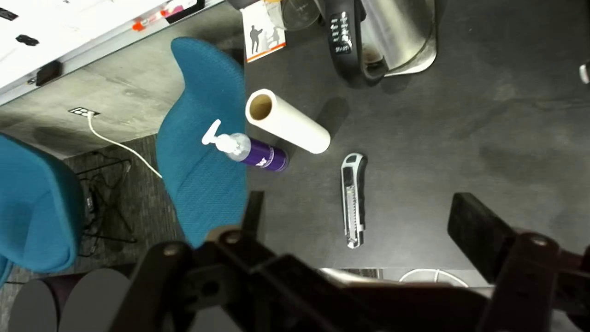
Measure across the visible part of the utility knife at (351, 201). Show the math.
Real size ~ 16.9 cm
Edges: (351, 248), (353, 152)
Apparent size = sqrt((353 - 351)**2 + (248 - 152)**2) = 96 px
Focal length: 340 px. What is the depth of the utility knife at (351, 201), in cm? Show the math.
Depth = focal length * real size / apparent size = 340 * 16.9 / 96 = 59.9 cm
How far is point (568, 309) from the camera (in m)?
0.113
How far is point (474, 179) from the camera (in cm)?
51.7
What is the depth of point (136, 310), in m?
0.081
